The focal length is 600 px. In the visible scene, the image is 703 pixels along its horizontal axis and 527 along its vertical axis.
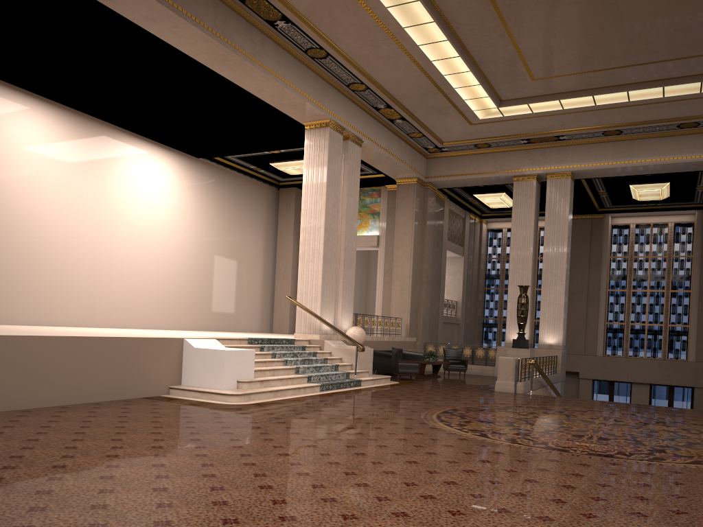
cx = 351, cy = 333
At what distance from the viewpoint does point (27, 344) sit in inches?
312

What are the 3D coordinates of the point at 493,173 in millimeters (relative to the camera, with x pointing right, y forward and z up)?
(4511, 19247, 5060)

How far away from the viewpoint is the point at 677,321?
2339 cm

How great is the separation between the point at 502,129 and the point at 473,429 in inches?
483

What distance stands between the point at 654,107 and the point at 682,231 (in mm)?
9592

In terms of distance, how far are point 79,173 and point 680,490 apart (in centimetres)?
1483

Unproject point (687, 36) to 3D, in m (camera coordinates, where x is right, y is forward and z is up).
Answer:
(6.71, 12.08, 5.92)

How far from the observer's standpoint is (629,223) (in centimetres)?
2420

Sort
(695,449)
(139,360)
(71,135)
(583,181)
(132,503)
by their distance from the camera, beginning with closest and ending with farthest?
(132,503) < (695,449) < (139,360) < (71,135) < (583,181)

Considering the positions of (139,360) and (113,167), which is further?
(113,167)

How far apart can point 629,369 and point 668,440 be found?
16554 millimetres

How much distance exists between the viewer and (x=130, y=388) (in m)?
9.46

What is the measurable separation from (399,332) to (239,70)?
9.98 meters

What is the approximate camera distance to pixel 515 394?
525 inches

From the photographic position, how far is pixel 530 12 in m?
11.5

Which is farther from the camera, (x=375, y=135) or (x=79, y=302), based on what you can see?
(x=375, y=135)

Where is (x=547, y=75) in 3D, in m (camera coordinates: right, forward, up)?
(4.60, 14.19, 6.04)

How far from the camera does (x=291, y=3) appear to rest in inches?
446

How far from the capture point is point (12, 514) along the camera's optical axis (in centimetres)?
377

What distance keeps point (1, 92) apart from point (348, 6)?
7947 mm

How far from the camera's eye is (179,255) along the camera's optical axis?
1835cm

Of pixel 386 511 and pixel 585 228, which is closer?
pixel 386 511

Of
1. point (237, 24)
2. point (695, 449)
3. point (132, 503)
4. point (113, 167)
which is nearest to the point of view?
point (132, 503)
